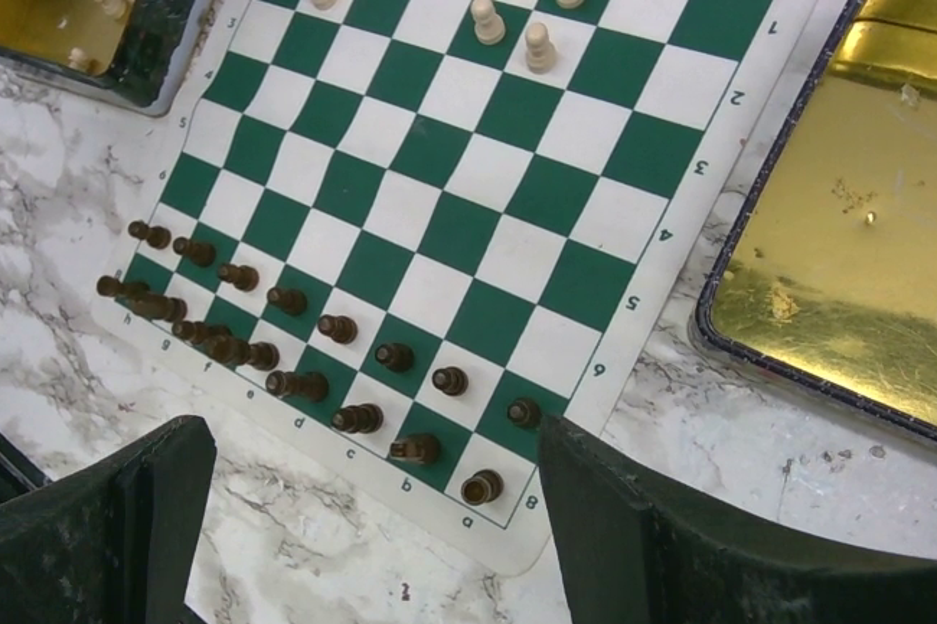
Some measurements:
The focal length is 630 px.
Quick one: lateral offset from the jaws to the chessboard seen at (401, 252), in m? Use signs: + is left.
-0.01
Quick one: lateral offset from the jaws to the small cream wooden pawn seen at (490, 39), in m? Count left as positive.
-0.06
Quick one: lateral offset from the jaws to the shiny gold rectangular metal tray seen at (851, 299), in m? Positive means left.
-0.21
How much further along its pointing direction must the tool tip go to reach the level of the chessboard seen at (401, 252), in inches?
7
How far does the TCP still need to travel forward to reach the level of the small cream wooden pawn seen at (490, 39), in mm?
271
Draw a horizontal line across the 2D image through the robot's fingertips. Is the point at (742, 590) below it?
yes
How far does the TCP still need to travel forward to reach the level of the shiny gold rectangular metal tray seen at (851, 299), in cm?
11
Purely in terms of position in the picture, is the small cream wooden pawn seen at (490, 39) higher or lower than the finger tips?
higher
